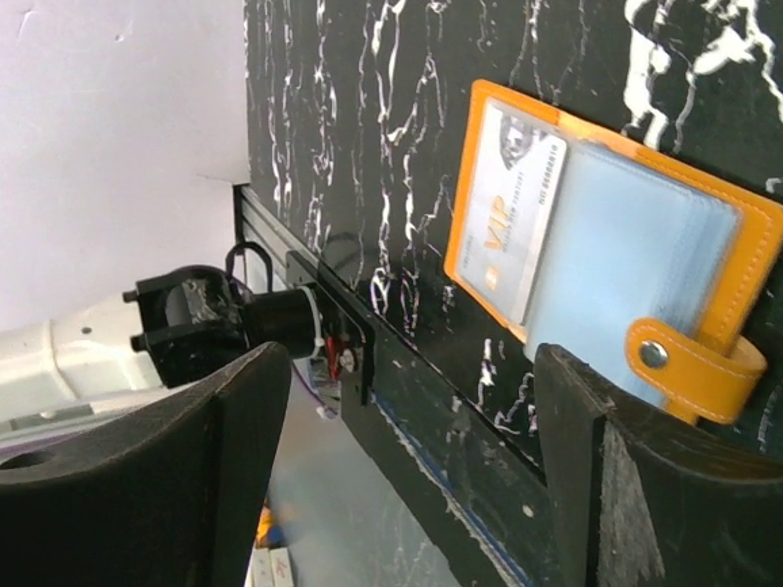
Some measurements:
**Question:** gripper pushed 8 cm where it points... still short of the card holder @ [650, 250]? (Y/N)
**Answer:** N

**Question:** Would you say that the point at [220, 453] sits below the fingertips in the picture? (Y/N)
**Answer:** Y

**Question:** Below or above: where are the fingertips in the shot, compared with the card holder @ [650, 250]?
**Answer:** below

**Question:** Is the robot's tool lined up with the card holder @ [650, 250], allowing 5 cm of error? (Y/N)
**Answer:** N

